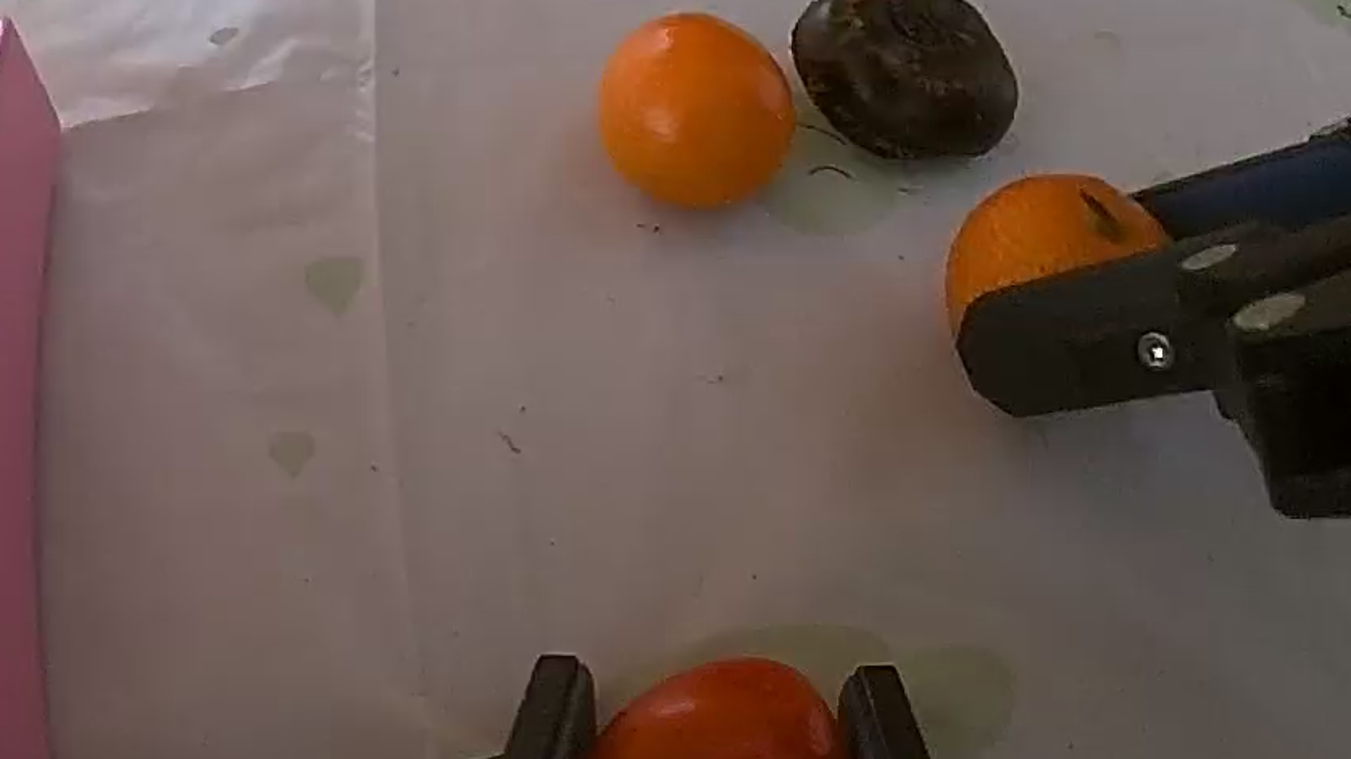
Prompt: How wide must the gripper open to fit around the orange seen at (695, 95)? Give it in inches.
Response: 1.3 inches

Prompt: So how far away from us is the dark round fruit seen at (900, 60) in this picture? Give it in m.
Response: 0.178 metres

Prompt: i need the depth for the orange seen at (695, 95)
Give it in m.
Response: 0.159 metres

